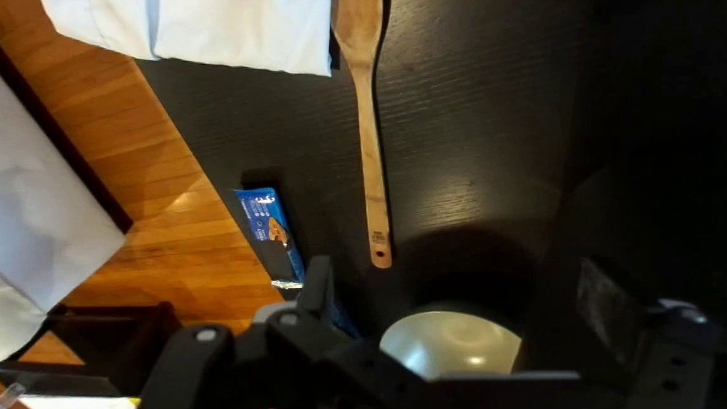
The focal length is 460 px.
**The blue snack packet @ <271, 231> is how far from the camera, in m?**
0.487

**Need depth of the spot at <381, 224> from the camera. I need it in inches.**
17.8

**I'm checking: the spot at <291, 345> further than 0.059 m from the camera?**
yes

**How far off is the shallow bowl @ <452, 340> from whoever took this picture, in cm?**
48.1

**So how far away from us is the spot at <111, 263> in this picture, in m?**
1.932

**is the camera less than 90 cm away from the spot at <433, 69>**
yes

